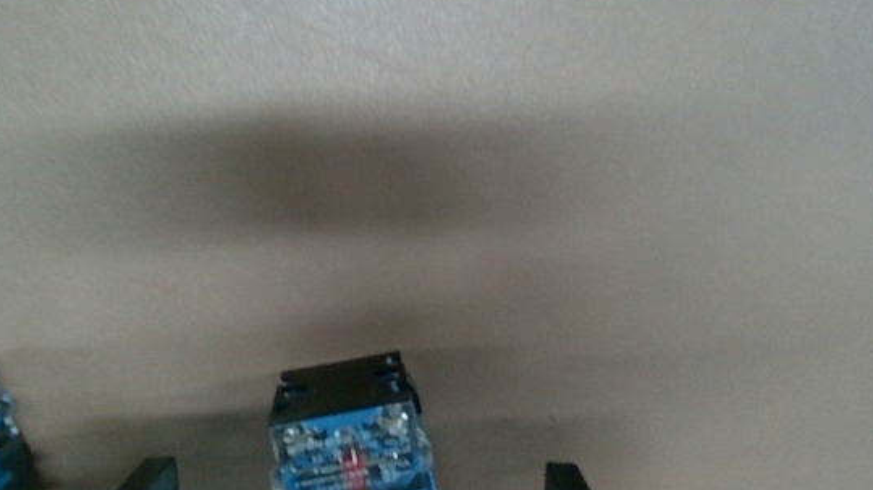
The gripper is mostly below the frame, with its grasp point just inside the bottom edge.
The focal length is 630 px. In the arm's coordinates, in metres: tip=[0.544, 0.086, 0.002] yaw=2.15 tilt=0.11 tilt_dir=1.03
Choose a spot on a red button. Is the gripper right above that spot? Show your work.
Red button: at (356, 482)
Spot straight below the gripper: (367, 477)
Gap right in the picture ≈ -0.002 m
Gap up in the picture ≈ 0.012 m
Picture right, in the arm's axes = (cos(yaw), sin(yaw)) = (cos(2.15), sin(2.15)) = (-0.547, 0.837)
Picture up, in the arm's axes = (-sin(yaw), cos(yaw)) = (-0.837, -0.547)
Move = gap right × picture right + gap up × picture up = -0.002 × (-0.547, 0.837) + 0.012 × (-0.837, -0.547) = (-0.009, -0.008) m
Goal = tip + move = (0.544, 0.086) + (-0.009, -0.008) = (0.535, 0.078) m
Distance to move = √((-0.009)² + (-0.008)²) = 0.012 m
Lined up (within 0.02 m)? 0.012 < 0.02, so yes
